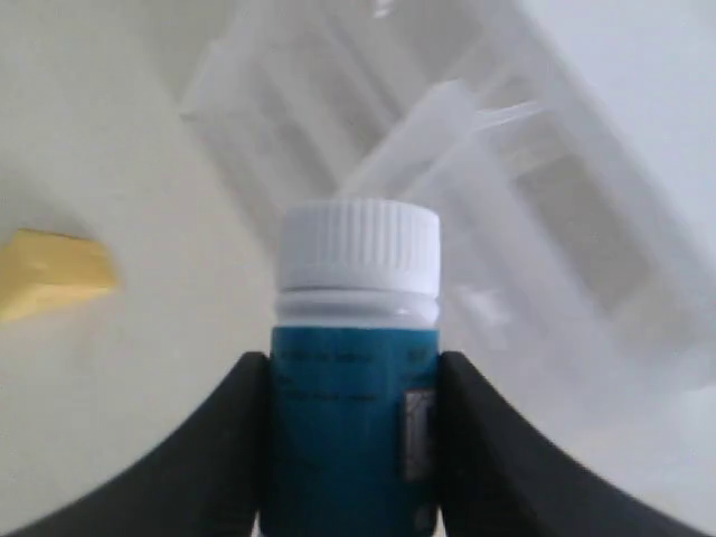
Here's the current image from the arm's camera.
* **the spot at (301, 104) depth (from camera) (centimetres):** 35.1
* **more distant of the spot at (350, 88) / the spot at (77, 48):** spot at (77, 48)
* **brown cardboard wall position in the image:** Brown cardboard wall not visible
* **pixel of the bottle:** (358, 251)
